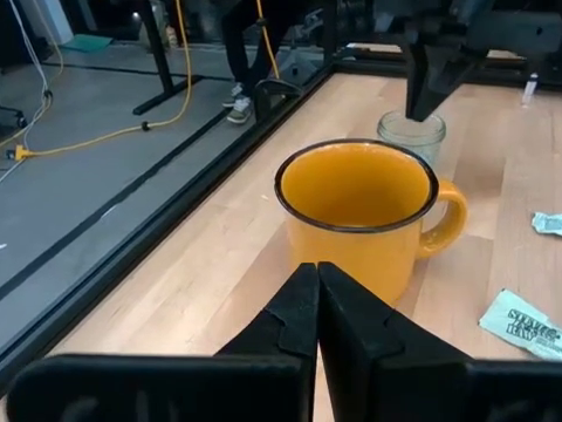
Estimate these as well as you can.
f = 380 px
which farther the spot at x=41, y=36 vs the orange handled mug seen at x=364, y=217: The spot at x=41, y=36.
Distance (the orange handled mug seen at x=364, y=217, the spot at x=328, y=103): 0.33 metres.
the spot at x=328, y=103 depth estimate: 0.61 metres.
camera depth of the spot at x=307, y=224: 0.24 metres.
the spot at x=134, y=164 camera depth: 2.29 metres.
